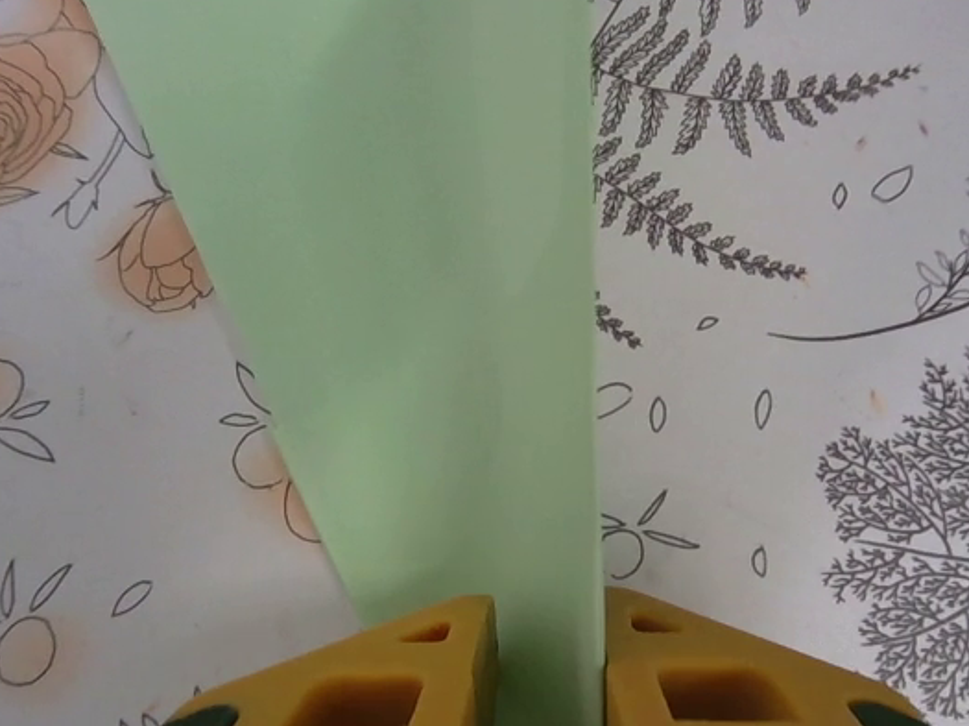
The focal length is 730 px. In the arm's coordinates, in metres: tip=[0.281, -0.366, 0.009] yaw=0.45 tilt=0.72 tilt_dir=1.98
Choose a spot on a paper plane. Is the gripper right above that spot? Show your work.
Paper plane: at (405, 246)
Where the gripper would land: (540, 627)
Offset right in the image ≈ -0.019 m
Offset up in the image ≈ 0.053 m
Image right, in the arm's axes = (cos(yaw), sin(yaw)) = (cos(0.45), sin(0.45)) = (0.900, 0.435)
Image up, in the arm's axes = (-sin(yaw), cos(yaw)) = (-0.435, 0.900)
Move = offset right × image right + offset up × image up = -0.019 × (0.900, 0.435) + 0.053 × (-0.435, 0.900) = (-0.040, 0.039) m
Goal = tip + move = (0.281, -0.366) + (-0.040, 0.039) = (0.241, -0.327) m
Distance to move = √((-0.040)² + 0.039²) = 0.056 m
Lined up (within 0.02 m)? 0.056 ≥ 0.02, so no
